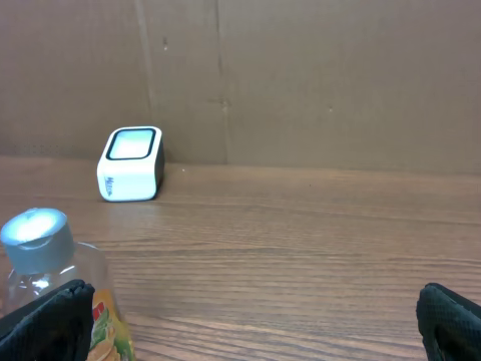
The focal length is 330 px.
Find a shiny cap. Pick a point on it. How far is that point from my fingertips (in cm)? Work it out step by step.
Where the fingertips would meet: at (262, 298), depth ≈ 9.5 cm
Shiny cap: at (37, 240), depth ≈ 17.3 cm
Ahead = object depth - fingertip depth = 17.3 - 9.5 = 7.8 cm
Right of the fingertips ≈ -12.1 cm
Down from the fingertips ≈ -0.2 cm
Straight-line distance = √(ahead² + right² + down²) = √(7.8² + (-12.1)² + (-0.2)²) = 14.4 cm
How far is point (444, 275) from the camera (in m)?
0.360
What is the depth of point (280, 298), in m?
0.335
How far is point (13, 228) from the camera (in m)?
0.176
